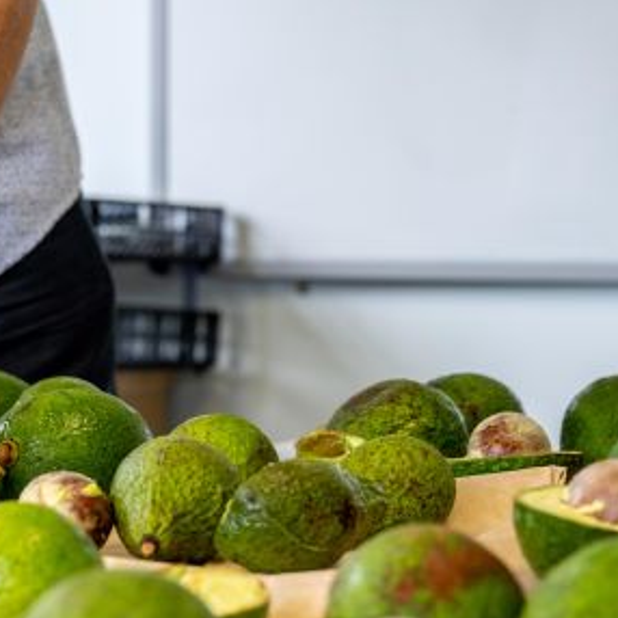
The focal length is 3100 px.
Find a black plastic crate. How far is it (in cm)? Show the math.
Location: (158, 232)
Endpoints: (89, 219), (221, 238)
Size in pixels = √((221 − 89)² + (238 − 219)²) = 133 px
Actual size ≈ 14.8 cm
Depth = focal length × actual size ÷ size in pixels = 3100 × 14.8 ÷ 133 = 345.0 cm
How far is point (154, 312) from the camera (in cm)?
351.1
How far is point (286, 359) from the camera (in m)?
3.53
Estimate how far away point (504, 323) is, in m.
3.34
